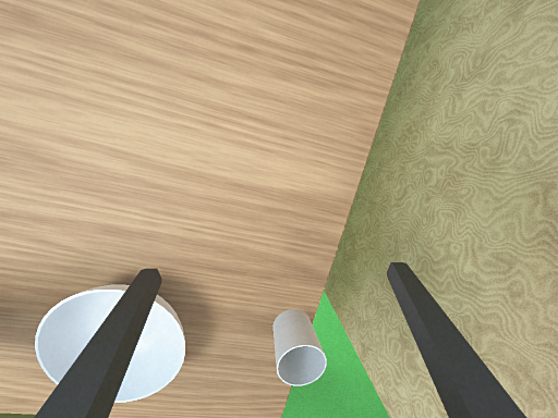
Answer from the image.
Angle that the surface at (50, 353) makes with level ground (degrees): 71
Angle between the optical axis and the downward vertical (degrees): 17
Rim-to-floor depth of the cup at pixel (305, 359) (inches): 2.6
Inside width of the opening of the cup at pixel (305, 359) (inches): 2.4
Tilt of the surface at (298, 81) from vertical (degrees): 90
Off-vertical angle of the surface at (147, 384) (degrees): 20
